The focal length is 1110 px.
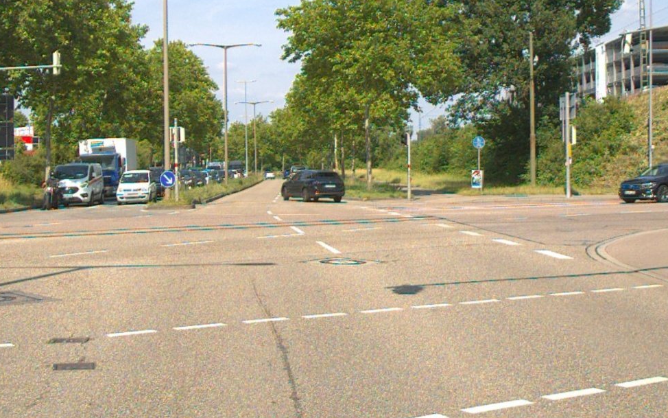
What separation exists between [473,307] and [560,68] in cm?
5672

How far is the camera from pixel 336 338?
31.2 feet

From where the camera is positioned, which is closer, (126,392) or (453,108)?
(126,392)

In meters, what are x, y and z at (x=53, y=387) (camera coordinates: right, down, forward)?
(-1.88, 1.14, 7.49)

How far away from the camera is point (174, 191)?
165ft

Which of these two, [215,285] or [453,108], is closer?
[215,285]

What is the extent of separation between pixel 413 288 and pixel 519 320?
2.76 meters

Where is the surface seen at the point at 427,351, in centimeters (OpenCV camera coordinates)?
(75, 108, 892)

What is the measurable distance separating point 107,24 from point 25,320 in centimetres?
4117

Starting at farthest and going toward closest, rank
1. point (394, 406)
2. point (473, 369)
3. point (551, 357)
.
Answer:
point (551, 357) > point (473, 369) > point (394, 406)

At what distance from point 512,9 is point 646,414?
5767cm

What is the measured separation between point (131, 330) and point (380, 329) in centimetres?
224

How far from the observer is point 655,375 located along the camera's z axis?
7.95 meters

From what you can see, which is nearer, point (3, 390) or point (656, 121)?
point (3, 390)

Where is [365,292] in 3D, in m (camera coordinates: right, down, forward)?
(0.37, 0.91, 12.87)

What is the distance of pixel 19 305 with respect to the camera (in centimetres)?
1173

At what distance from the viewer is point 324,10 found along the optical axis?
58903 mm

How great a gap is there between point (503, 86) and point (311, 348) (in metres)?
57.2

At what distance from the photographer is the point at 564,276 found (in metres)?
14.6

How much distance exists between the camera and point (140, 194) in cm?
5059

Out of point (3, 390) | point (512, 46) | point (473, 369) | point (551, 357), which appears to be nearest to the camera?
point (3, 390)

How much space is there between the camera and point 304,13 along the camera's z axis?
5925 centimetres

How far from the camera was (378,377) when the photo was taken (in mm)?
7936
